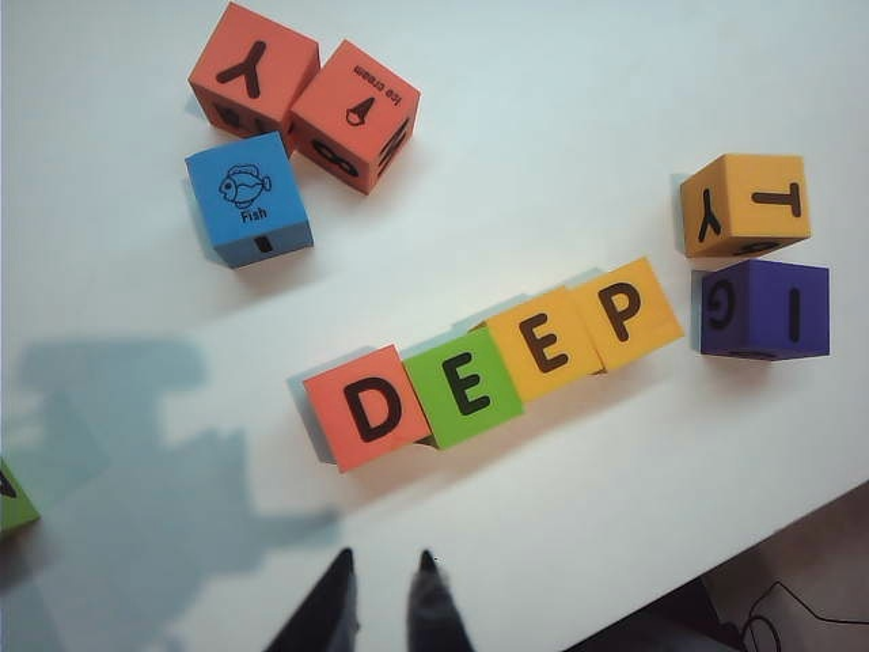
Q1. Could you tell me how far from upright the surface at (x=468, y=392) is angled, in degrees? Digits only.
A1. 89

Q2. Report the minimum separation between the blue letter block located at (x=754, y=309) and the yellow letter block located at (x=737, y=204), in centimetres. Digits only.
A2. 1.0

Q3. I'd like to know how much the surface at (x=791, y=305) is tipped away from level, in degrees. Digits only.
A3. 0

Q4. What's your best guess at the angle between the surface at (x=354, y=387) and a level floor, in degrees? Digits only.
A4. 1

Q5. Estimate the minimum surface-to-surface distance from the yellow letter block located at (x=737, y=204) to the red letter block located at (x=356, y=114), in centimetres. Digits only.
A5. 17.7

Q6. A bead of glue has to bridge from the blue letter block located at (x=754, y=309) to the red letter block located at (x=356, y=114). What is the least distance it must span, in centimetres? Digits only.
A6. 20.3

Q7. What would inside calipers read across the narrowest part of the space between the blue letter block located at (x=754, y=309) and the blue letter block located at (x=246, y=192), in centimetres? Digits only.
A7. 24.3

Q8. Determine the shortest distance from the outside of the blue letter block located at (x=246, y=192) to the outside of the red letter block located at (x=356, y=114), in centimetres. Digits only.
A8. 1.1

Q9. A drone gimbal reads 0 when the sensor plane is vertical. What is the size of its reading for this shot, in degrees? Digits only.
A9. 80

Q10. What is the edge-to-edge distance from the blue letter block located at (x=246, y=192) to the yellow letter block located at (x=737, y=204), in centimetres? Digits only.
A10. 23.4

